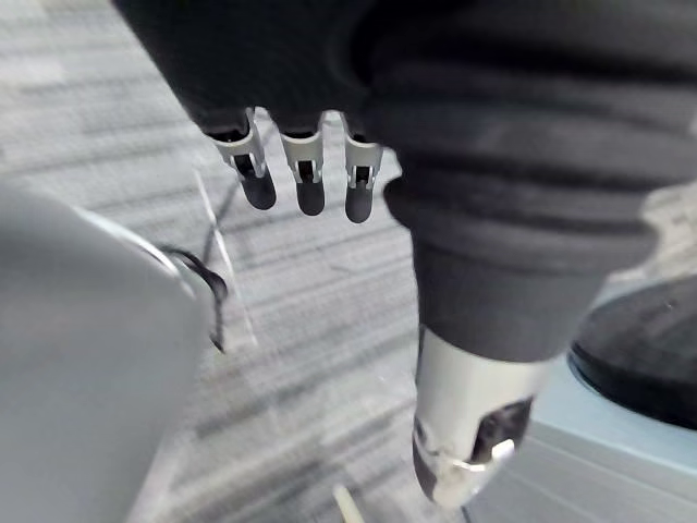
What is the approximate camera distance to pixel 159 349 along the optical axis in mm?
143

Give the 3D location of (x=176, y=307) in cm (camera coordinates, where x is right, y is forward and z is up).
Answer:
(-8.6, 16.0, -1.7)

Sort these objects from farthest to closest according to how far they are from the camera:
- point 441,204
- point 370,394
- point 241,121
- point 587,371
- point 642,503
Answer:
point 370,394
point 587,371
point 642,503
point 241,121
point 441,204

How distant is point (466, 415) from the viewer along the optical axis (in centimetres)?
7.6

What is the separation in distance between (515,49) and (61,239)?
0.137 meters

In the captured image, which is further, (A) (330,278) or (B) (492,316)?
(A) (330,278)

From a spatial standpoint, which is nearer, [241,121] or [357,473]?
[241,121]

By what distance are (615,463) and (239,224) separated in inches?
22.39

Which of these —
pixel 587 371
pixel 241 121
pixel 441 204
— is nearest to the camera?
pixel 441 204

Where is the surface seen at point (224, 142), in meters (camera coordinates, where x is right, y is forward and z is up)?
(-0.049, 0.124, 0.049)

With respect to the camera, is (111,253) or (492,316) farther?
(111,253)

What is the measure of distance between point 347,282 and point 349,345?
114 mm

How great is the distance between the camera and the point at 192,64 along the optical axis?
65mm

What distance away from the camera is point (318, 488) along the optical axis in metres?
0.541

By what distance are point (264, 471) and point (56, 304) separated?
522mm

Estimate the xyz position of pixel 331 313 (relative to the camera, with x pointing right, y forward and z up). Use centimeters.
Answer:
(-4.4, 59.0, -7.3)

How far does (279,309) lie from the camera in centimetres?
55.9

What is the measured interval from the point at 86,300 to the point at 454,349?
0.390 ft

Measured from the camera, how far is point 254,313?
54.5 cm

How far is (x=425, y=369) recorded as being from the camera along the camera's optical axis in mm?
80

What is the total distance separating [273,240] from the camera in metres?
0.570

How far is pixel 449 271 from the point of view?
0.201 ft

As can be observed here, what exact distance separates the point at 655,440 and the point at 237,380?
519 millimetres
